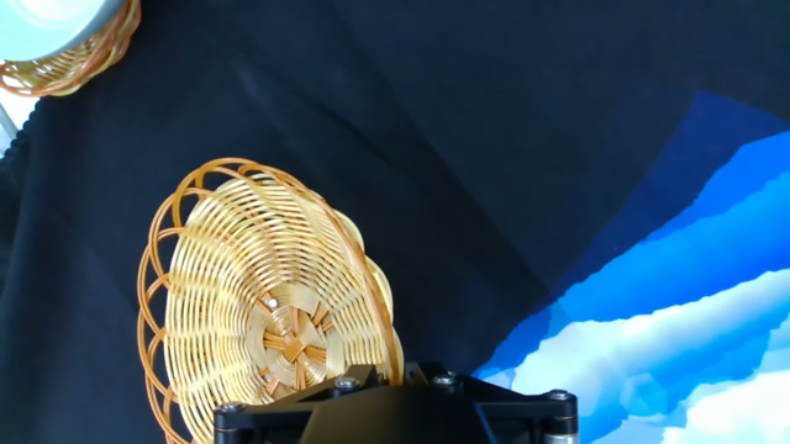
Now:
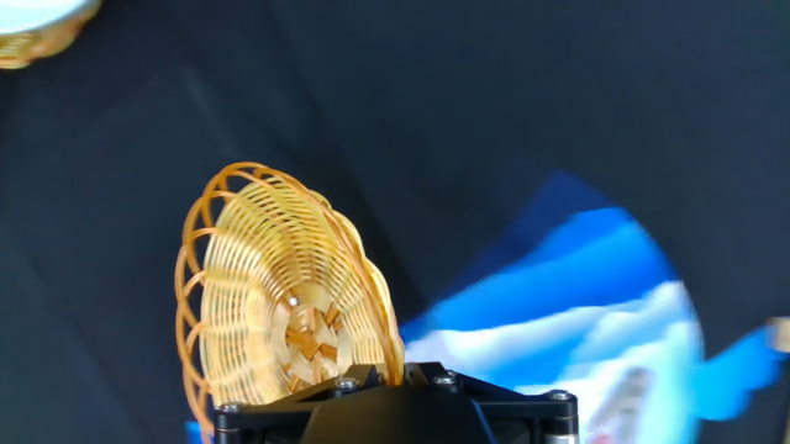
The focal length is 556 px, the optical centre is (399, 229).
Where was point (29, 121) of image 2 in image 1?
[96, 147]
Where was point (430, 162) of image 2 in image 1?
[527, 112]
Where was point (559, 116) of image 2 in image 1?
[697, 18]
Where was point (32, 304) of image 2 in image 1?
[126, 335]
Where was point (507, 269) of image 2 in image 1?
[652, 233]
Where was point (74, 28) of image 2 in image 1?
[120, 38]
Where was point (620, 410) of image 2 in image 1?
out of view
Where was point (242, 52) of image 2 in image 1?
[291, 27]
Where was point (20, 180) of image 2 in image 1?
[97, 209]
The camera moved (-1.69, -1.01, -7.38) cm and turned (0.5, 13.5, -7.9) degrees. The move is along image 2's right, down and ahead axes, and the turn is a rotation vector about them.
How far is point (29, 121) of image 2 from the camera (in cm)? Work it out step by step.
Match in image 1: (96, 147)
Lens distortion: small
Corrected for the turn = (96, 147) rotated by (-0.5, -13.5, 7.9) degrees = (-84, 80)
Disparity in x = -84 - 29 = -113 px
Pixels from centre = -84 - 399 = -483 px
Depth = (focal length * move right - pixels from centre * move ahead) / disparity = (556 * (-1.69) - (-483) * (-7.38)) / (-113) = (-939.64 - 3564.54) / (-113) = -4504.18 / (-113) = 39.9 cm
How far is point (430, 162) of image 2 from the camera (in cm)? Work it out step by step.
Match in image 1: (527, 112)
Lens distortion: small
Corrected for the turn = (527, 112) rotated by (-0.5, -13.5, 7.9) degrees = (408, 130)
Disparity in y = 130 - 162 = -32 px
Pixels from centre = 130 - 229 = -99 px
Depth = (focal length * move down - pixels from centre * move ahead) / disparity = (556 * (-1.01) - (-99) * (-7.38)) / (-32) = (-561.56 - 730.62) / (-32) = -1292.18 / (-32) = 40.4 cm
